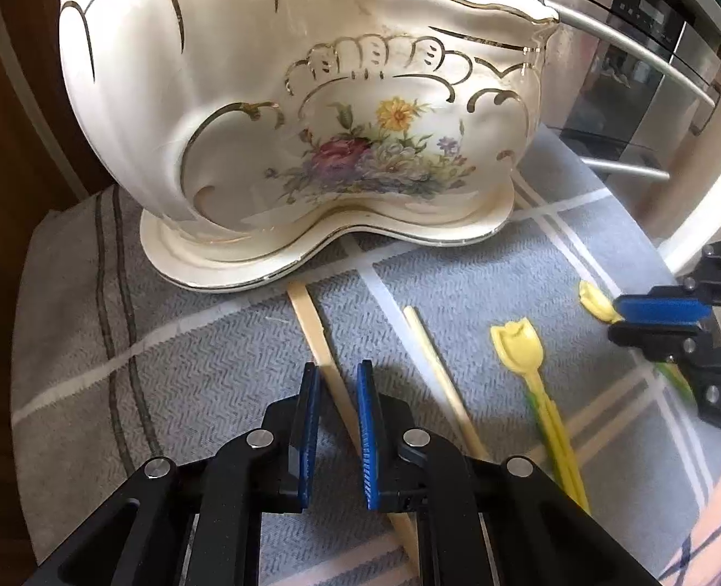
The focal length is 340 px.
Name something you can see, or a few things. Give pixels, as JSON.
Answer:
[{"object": "wooden chopstick", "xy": [326, 368]}]

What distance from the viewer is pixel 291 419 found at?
91 millimetres

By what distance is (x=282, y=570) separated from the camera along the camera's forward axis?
88mm

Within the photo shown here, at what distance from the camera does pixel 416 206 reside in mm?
128

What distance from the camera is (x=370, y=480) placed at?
72 millimetres

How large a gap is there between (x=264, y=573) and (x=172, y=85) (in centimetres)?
15.0

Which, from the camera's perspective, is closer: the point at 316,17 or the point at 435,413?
the point at 316,17

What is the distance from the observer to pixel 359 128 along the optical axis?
9.0cm

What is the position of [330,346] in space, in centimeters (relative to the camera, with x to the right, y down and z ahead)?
(-1.2, 2.1, 13.4)

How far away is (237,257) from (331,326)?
47 millimetres

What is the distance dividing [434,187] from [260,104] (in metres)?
0.068

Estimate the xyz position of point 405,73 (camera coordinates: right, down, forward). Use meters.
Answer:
(0.013, -0.060, 0.078)

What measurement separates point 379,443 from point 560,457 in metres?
0.088

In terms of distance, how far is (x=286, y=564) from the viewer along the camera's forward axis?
9.0 cm

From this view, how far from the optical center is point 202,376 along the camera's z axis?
0.122m

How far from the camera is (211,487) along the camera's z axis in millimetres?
60

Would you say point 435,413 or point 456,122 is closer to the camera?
point 456,122

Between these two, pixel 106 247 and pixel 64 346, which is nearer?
pixel 64 346
